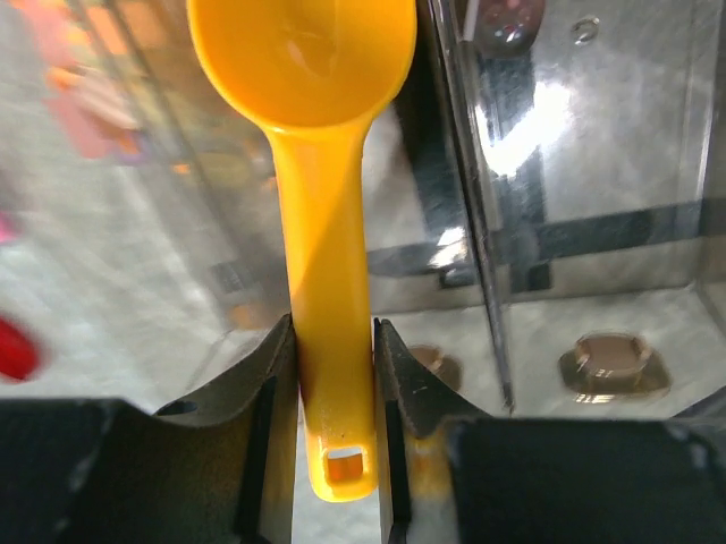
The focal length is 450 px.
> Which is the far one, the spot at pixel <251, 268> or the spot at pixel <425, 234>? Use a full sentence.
Between the spot at pixel <251, 268> and the spot at pixel <425, 234>, the greater distance from the camera belongs to the spot at pixel <251, 268>.
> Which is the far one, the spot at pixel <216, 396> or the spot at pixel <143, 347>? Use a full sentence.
Between the spot at pixel <216, 396> and the spot at pixel <143, 347>, the greater distance from the camera belongs to the spot at pixel <143, 347>.
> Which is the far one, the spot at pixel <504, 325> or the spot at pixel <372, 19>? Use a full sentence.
Between the spot at pixel <504, 325> and the spot at pixel <372, 19>, the greater distance from the camera belongs to the spot at pixel <504, 325>.
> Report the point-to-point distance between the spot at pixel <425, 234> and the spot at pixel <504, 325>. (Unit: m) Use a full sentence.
The estimated distance from the spot at pixel <504, 325> to the spot at pixel <425, 234> is 0.064m.
